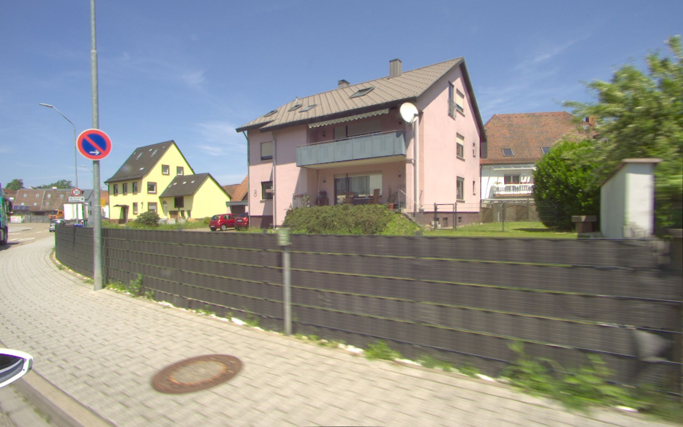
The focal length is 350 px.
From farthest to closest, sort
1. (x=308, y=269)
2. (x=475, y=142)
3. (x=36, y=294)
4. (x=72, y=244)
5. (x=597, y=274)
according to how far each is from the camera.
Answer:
(x=475, y=142) → (x=72, y=244) → (x=36, y=294) → (x=308, y=269) → (x=597, y=274)

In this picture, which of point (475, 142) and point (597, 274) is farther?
point (475, 142)

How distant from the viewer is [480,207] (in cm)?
3339

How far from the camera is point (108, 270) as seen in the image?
293 inches

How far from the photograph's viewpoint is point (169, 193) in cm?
5058

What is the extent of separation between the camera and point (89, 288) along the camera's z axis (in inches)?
280

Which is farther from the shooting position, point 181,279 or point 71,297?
point 71,297

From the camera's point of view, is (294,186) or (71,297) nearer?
(71,297)

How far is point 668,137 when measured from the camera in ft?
20.6

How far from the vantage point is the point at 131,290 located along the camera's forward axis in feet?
21.4

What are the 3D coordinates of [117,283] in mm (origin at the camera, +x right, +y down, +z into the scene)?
(-4579, 1235, 7124)

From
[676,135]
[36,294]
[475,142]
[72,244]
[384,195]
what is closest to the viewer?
[676,135]

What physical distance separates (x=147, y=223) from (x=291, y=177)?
60.4 feet

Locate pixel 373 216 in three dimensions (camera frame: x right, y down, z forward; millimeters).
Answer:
(1501, -155, 16609)

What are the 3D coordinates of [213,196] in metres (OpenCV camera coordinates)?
(-18.45, -3.23, 50.01)

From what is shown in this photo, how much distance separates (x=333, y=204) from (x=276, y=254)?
17961 mm

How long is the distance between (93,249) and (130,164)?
183 ft

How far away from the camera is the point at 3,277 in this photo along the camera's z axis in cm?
871

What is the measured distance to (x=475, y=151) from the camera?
27.5 metres

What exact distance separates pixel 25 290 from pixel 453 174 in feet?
69.8

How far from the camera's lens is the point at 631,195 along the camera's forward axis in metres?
5.10

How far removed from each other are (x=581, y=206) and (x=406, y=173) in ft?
24.6

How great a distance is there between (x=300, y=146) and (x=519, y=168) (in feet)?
89.1
